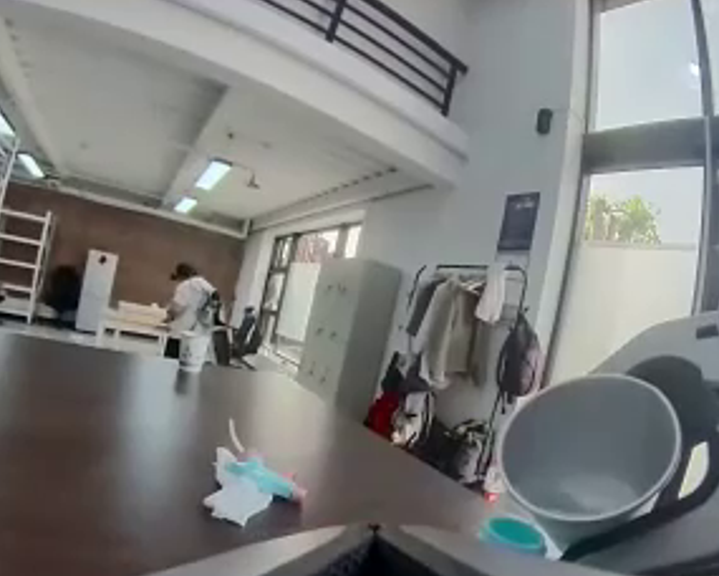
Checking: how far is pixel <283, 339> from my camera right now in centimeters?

531 centimeters

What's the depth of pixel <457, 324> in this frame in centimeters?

242 centimeters

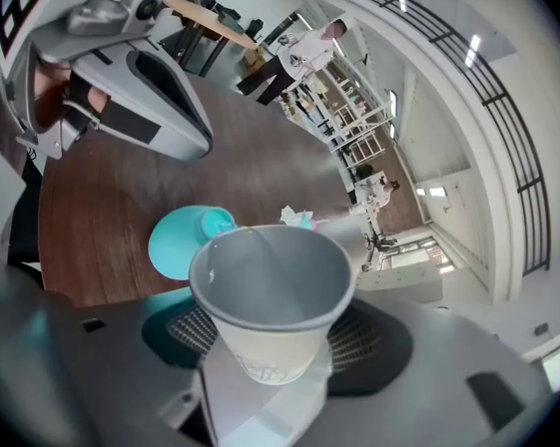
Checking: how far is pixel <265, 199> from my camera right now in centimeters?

35 centimeters

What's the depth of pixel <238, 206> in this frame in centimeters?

29 centimeters

